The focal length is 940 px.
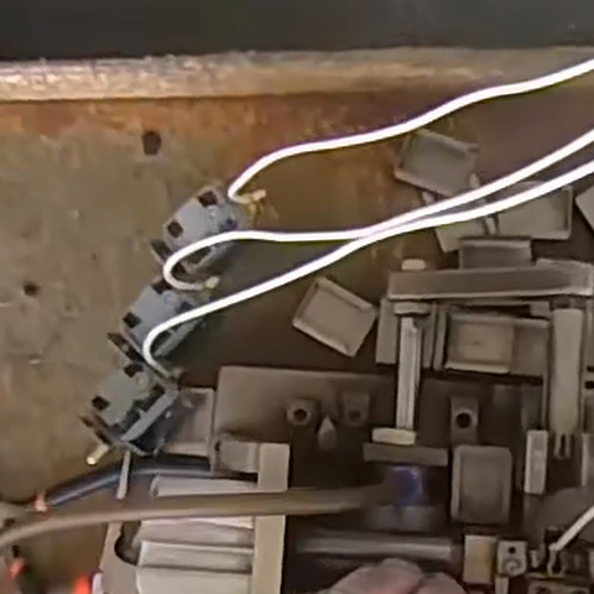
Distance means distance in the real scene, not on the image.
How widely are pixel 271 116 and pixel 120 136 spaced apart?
7.4 cm

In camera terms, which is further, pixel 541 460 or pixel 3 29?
pixel 3 29

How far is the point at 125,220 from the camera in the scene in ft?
1.53

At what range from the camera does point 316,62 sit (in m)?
0.44

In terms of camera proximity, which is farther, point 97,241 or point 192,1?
point 192,1

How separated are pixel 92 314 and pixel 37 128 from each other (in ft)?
0.31

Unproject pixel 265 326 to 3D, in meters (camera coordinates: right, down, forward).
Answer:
(-0.014, 0.014, 0.437)

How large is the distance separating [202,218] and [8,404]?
0.489 ft

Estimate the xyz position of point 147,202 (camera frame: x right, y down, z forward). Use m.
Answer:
(-0.071, -0.045, 0.465)

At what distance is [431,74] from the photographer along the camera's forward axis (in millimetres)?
428

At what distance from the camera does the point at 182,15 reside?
0.53 m

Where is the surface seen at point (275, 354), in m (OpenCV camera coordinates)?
(-0.010, 0.027, 0.440)

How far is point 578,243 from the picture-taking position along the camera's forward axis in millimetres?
426

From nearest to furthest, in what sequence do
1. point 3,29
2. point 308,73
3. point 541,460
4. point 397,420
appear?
point 541,460, point 397,420, point 308,73, point 3,29

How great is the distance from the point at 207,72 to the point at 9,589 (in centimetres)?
26.0

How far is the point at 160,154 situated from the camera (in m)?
0.47

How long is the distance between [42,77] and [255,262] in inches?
5.51

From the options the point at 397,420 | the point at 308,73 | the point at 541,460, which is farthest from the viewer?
the point at 308,73

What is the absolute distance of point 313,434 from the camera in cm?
42.1

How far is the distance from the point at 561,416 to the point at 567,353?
0.081ft

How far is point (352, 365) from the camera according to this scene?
43.8cm

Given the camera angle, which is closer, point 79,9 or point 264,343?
point 264,343

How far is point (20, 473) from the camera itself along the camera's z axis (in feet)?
1.50
